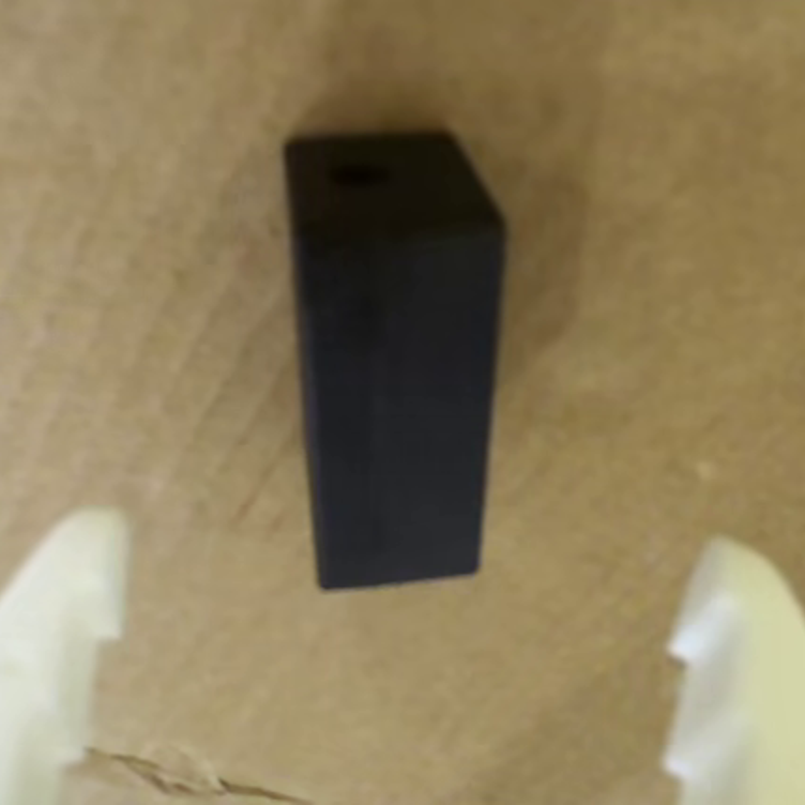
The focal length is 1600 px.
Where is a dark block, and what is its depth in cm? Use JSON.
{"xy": [398, 231], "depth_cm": 10.9}
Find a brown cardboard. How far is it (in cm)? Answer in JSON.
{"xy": [23, 115], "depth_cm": 12.6}
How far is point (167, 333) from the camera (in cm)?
14.0
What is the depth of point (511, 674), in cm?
17.4
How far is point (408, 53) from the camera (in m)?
0.12
